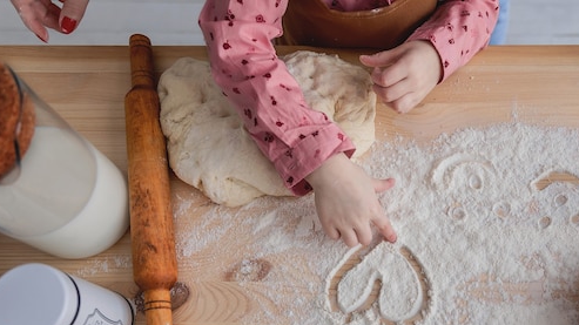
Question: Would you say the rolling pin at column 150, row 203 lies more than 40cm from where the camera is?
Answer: yes

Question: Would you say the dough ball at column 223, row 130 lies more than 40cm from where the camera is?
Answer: yes

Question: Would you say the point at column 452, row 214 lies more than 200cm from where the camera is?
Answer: no

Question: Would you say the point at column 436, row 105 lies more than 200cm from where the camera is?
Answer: no

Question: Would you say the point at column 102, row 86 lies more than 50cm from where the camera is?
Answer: yes

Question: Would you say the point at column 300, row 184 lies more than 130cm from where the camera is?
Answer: no

